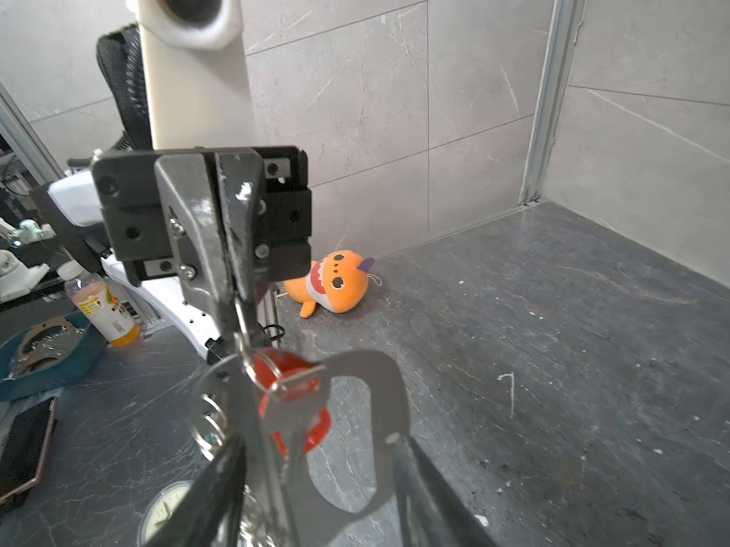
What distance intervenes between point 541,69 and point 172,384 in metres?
0.99

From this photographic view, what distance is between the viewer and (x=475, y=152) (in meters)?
0.79

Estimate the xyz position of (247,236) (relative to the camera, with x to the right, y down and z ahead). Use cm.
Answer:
(-4.2, -1.2, 10.4)

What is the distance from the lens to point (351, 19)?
0.56m

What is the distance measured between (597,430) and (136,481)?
2.073 feet

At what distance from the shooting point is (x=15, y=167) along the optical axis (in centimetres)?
59.3

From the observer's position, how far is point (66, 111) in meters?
0.46

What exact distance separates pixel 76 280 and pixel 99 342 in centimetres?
14.7

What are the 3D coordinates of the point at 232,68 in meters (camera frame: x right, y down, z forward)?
(-0.058, -0.084, 0.127)

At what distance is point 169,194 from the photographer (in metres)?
0.11

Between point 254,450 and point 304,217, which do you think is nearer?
point 254,450

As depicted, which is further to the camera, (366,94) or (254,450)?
(366,94)

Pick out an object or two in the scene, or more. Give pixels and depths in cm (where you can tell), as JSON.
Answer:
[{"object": "orange plush toy", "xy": [329, 284], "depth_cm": 57.9}, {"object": "red tag", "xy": [318, 433], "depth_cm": 10.0}, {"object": "metal key", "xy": [290, 426]}, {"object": "small white scrap", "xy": [511, 393], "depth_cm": 47.0}]

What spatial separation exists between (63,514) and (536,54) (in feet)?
3.78

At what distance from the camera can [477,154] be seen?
2.607ft

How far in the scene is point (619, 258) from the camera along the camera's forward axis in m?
0.65

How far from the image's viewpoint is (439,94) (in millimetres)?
685
